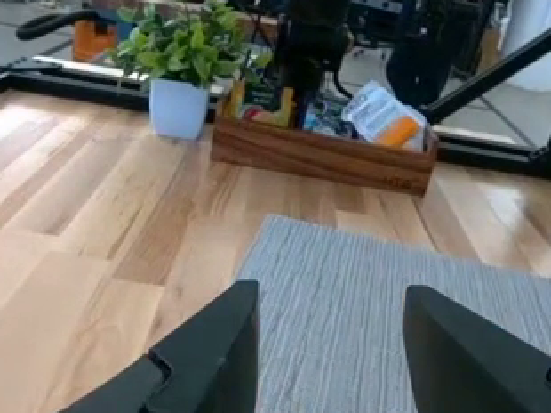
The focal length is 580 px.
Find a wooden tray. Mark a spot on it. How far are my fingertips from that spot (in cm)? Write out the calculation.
Where the fingertips would meet: at (345, 313), depth ≈ 11.0 cm
Wooden tray: at (324, 152), depth ≈ 62.3 cm
Ahead = object depth − fingertip depth = 62.3 − 11.0 = 51.3 cm
Right of the fingertips ≈ 2.5 cm
Down from the fingertips ≈ -8.4 cm
Straight-line distance = √(ahead² + right² + down²) = √(51.3² + 2.5² + (-8.4)²) = 52.0 cm
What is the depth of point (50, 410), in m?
0.291
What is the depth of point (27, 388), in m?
0.302
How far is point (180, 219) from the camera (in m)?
0.497
